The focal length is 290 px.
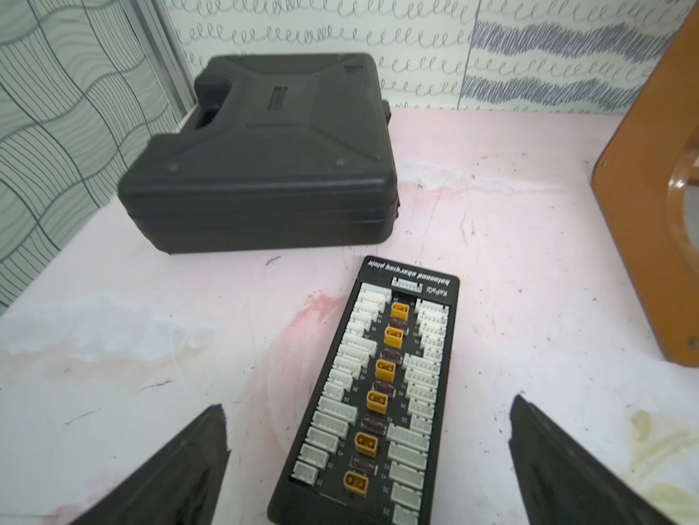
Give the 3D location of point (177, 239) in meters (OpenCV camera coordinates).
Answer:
(-0.123, -0.016, 0.222)

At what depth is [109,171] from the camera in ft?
1.133

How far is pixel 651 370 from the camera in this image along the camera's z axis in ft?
0.540

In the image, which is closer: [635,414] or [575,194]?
[635,414]

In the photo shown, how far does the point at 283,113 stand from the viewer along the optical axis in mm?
245

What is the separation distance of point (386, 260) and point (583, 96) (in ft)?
1.288

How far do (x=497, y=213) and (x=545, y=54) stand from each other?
0.248m

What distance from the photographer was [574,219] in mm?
241

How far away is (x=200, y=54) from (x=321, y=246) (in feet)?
1.143

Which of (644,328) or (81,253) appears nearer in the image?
(644,328)

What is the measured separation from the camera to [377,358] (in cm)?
16.8

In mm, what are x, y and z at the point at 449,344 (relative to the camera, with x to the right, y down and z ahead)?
(58, 44, 166)

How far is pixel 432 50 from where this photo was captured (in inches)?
14.13

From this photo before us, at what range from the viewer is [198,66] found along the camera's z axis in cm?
41.3

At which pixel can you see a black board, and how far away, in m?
[379, 394], 0.149 m

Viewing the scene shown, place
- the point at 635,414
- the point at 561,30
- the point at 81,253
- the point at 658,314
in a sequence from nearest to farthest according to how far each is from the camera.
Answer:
the point at 635,414, the point at 658,314, the point at 81,253, the point at 561,30

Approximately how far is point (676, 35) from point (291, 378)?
33.6cm

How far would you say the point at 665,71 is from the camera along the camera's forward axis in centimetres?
19.1
